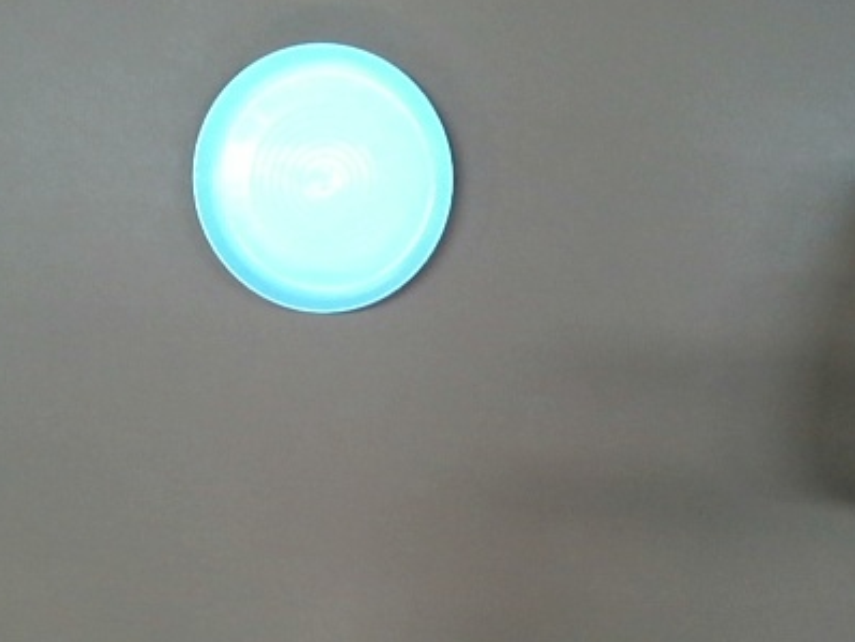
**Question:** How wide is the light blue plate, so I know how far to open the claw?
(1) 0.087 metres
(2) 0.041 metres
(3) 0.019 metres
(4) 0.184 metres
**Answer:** 4

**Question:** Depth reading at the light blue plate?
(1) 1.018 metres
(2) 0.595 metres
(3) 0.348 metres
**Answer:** 2

